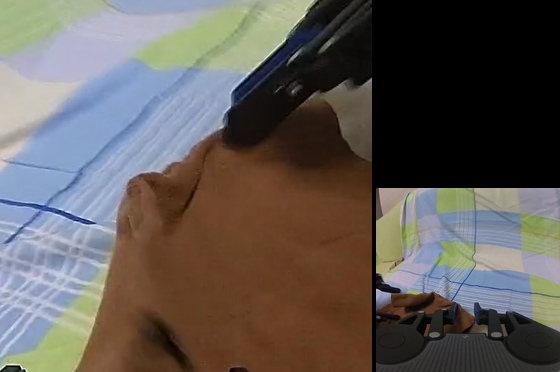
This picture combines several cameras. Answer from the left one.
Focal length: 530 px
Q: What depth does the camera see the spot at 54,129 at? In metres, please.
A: 0.354
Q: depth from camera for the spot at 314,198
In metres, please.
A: 0.220
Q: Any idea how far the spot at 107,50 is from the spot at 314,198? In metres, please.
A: 0.298
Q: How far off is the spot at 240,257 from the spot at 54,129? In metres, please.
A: 0.201
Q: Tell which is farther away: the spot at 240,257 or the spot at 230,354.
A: spot at 240,257
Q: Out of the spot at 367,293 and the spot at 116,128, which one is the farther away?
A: spot at 116,128
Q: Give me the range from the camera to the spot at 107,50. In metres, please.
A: 0.462
